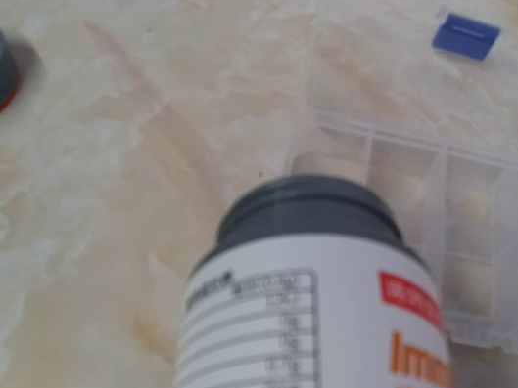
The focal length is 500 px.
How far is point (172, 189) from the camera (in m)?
0.164
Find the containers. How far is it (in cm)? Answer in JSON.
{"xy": [491, 240], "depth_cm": 17.1}
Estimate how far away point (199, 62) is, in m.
0.195
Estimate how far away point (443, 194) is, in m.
0.179
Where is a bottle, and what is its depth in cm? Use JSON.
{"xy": [313, 349], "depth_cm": 6.9}
